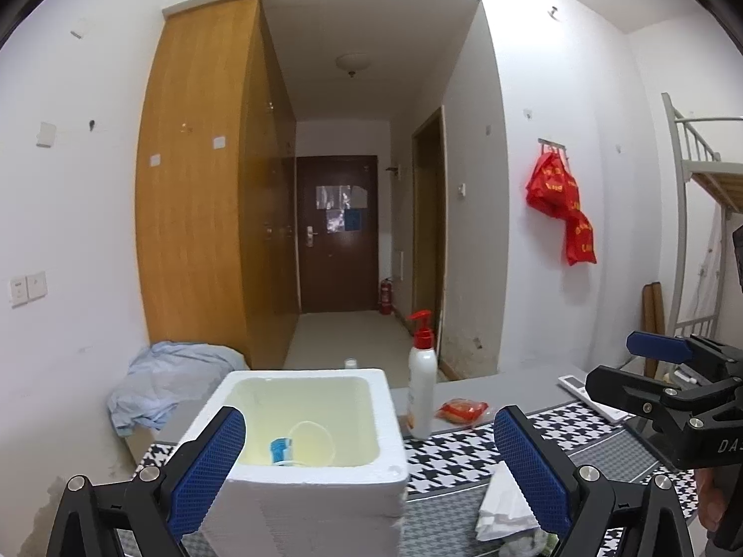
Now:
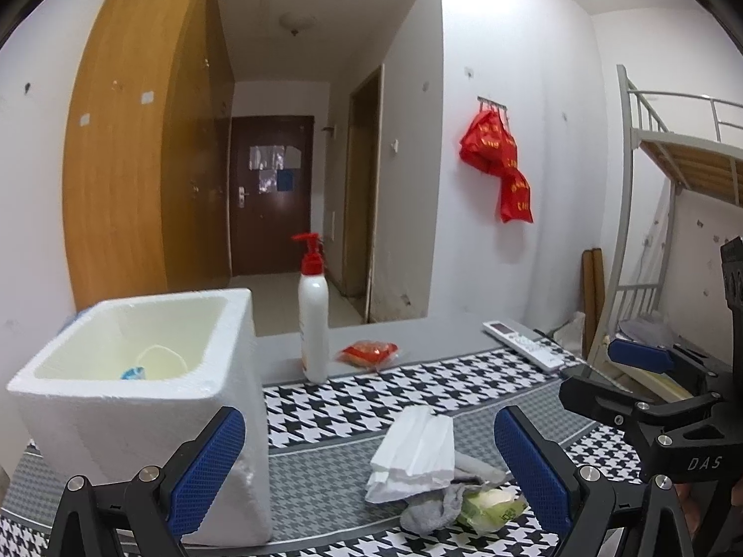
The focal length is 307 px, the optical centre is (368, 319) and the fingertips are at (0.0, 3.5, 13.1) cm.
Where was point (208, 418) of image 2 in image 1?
[396, 494]
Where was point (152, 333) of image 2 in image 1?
[293, 407]
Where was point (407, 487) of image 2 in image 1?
[507, 528]
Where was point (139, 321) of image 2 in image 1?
[277, 394]
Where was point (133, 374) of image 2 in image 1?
[284, 446]
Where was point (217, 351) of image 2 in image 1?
[388, 437]
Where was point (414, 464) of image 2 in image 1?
[513, 510]
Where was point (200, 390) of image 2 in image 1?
[390, 475]
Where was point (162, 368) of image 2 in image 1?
[311, 441]
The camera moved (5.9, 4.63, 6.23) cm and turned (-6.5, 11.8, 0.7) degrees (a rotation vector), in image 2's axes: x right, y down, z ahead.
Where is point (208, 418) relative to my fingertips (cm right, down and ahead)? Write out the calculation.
Same point in image 1: (396, 494)
Lens distortion: too large to triangulate
Depth ≈ 13.0 cm
Right of the camera ≈ -7.8 cm
Down from the camera ≈ 4.9 cm
From the fingertips = (right, down, depth) − fingertips = (-7.8, 4.9, 13.0) − (0.0, 3.5, 13.1) = (-7.8, 1.4, -0.1) cm
If I closed now, would that point be between the fingertips? no
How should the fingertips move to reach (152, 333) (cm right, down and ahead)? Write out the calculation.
Same point in image 1: (293, 407)
Lens distortion: too large to triangulate
Depth ≈ 25.0 cm
Right of the camera ≈ -21.5 cm
Down from the camera ≈ 1.4 cm
From the fingertips = (right, down, depth) − fingertips = (-21.5, 1.4, 25.0) − (0.0, 3.5, 13.1) = (-21.5, -2.1, 11.9) cm
If I closed now, would that point be between the fingertips? no
